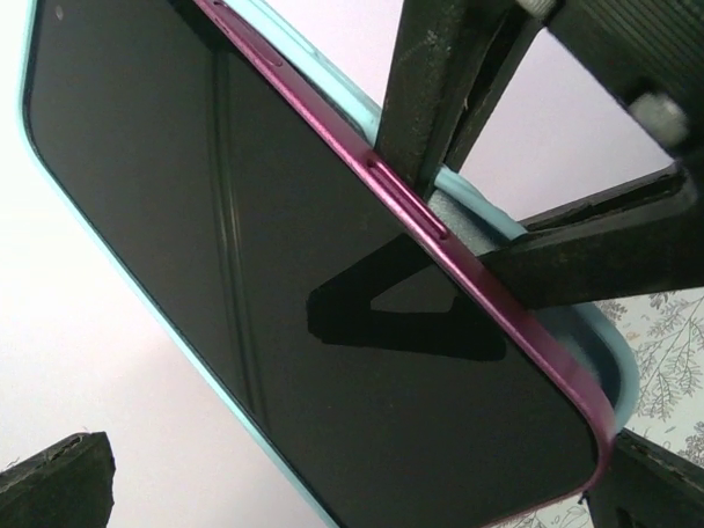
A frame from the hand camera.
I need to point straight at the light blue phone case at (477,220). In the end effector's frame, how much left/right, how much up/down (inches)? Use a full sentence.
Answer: The gripper should go 0.9 inches to the right and 1.7 inches up.
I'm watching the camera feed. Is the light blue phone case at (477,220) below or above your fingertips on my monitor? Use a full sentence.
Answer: In the image, the light blue phone case at (477,220) is above the fingertips.
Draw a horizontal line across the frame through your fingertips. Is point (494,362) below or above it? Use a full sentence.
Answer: In the frame, point (494,362) is above the fingertips.
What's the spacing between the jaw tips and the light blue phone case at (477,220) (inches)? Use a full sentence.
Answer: The gap between the jaw tips and the light blue phone case at (477,220) is about 2.0 inches.
